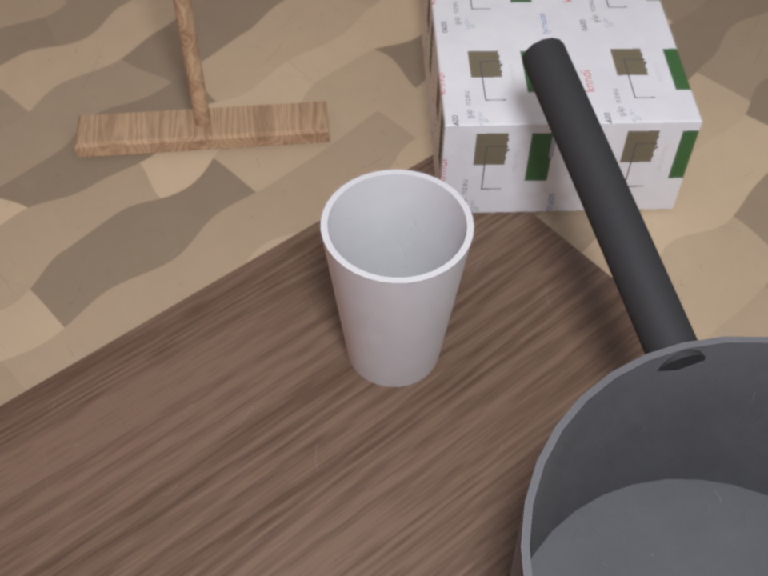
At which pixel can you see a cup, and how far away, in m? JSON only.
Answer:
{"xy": [395, 244], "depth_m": 0.517}

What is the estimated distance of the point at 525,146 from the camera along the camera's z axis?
1.848 ft

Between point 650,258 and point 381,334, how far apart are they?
5.22 inches

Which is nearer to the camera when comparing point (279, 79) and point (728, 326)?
point (728, 326)

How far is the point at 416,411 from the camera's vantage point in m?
0.517

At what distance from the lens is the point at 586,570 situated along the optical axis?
1.510 ft

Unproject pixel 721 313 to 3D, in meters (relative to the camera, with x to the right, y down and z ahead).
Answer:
(0.190, 0.014, 0.561)

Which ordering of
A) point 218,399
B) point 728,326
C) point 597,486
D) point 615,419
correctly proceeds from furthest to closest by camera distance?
point 728,326, point 218,399, point 597,486, point 615,419

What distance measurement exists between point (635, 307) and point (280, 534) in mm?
197

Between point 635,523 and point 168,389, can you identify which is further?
point 168,389

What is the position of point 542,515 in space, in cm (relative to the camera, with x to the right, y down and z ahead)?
(6.8, 9.8, 43.1)

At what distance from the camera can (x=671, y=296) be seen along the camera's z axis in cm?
41.6

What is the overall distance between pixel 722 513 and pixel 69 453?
0.322 m

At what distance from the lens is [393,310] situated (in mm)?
462

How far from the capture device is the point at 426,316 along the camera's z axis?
1.550 feet

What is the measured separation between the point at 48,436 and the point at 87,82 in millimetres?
279

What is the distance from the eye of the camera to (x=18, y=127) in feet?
2.134

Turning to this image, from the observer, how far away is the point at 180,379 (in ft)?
1.733
